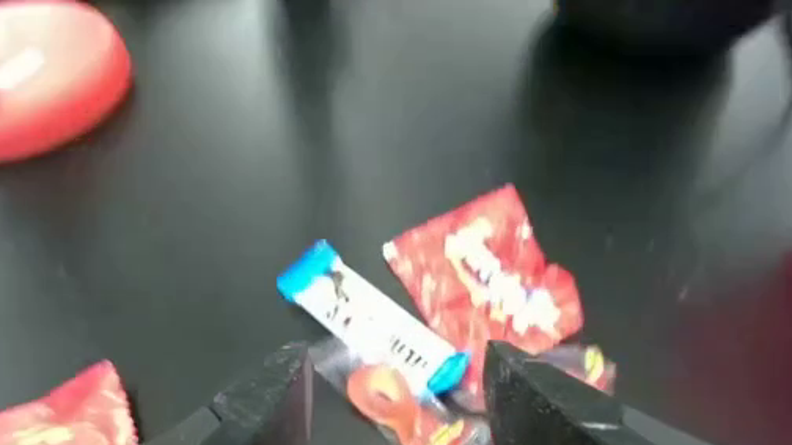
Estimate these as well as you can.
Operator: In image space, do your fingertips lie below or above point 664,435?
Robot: above
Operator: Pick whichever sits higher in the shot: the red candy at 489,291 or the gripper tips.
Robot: the red candy at 489,291
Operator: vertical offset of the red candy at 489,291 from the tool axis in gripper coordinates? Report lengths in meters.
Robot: down: 0.030
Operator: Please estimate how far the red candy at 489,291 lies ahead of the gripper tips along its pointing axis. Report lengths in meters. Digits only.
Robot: 0.119
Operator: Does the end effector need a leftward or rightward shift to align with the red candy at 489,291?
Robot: right
